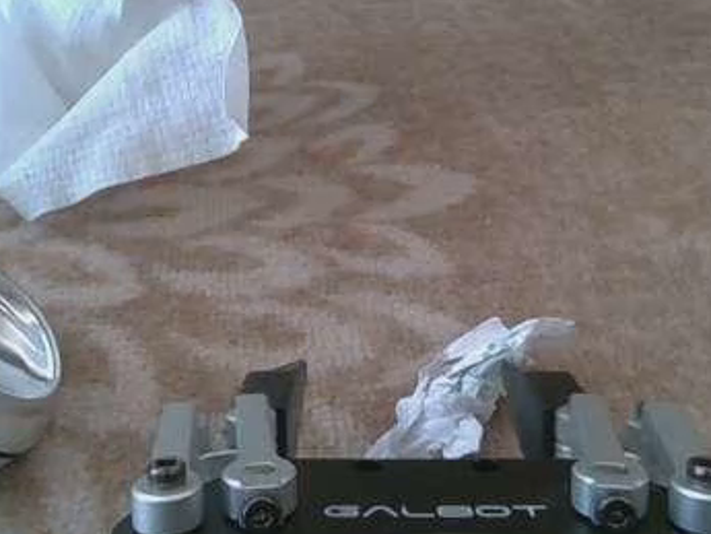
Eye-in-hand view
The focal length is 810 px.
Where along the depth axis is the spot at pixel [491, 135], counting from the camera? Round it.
37 centimetres
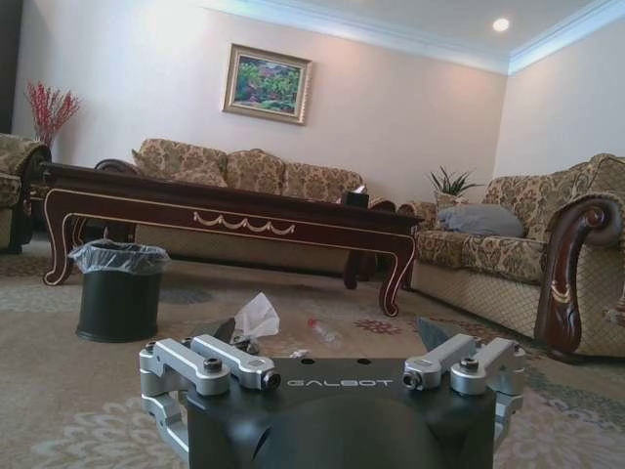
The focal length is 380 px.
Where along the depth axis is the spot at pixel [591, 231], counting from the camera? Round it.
142 centimetres
